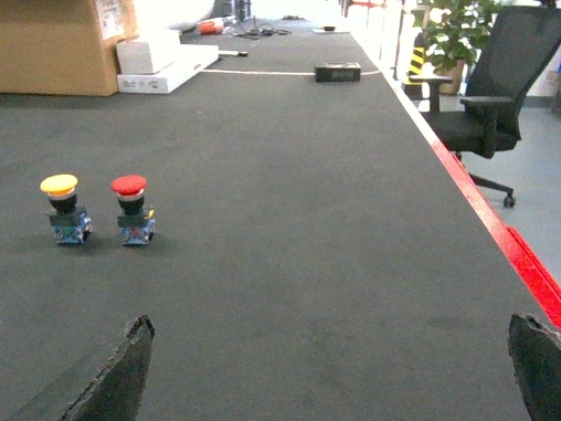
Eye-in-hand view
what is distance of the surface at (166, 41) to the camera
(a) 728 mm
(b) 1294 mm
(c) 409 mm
(b) 1294 mm

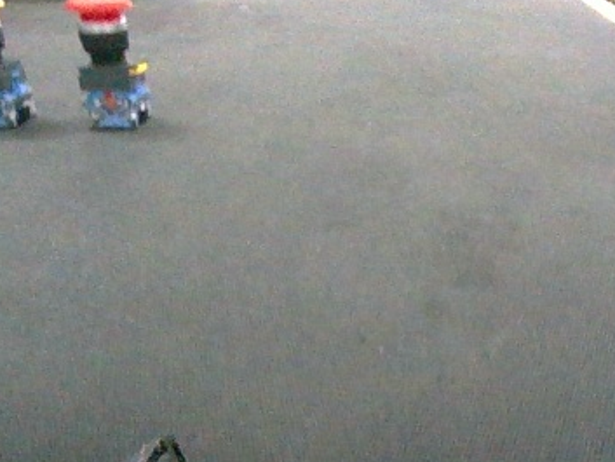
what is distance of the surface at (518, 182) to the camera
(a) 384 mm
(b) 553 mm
(a) 384 mm

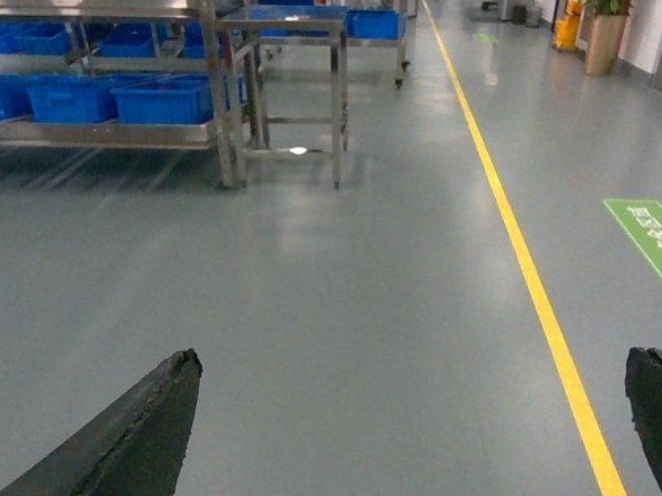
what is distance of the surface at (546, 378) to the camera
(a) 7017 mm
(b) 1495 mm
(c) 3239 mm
(b) 1495 mm

